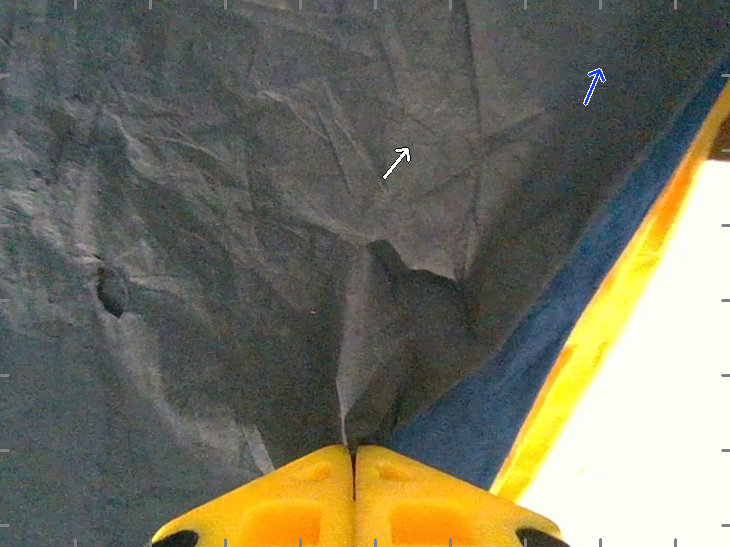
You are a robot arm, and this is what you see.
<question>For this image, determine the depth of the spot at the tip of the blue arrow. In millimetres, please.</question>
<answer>88</answer>
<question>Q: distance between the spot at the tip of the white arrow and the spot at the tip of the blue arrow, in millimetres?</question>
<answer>36</answer>
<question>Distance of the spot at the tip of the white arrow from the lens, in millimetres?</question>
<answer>89</answer>
